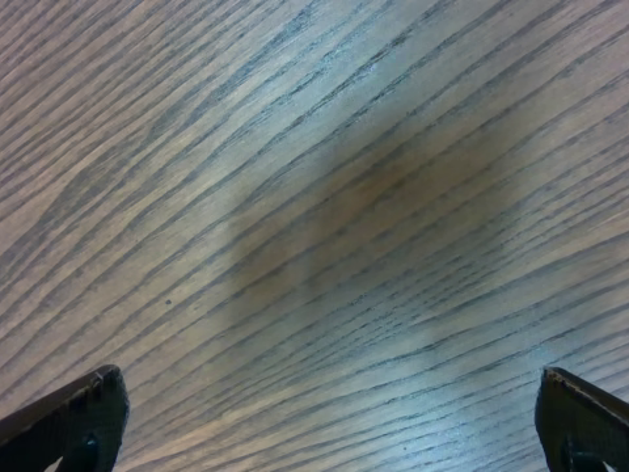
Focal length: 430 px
How far from the camera would you say the point at <5, 46> is? Tell me briefly. I'd say 6.4 inches.
How far from the camera would you say the point at <539, 369> is? Tell me briefly. I'd say 6.4 inches.
How far from the camera would you say the point at <271, 196> is? Tell me briefly. I'd say 6.4 inches.
How far from the camera would you say the point at <581, 119> is? Tell me briefly. I'd say 5.5 inches.
How far from the camera would you say the point at <376, 441> is? Tell me briefly. I'd say 7.1 inches.
How far from the camera would you say the point at <522, 369> is? Tell me briefly. I'd say 6.4 inches.
So how far away from us is the point at <446, 285> in this picture? Tell me briefly. Looks like 6.3 inches.
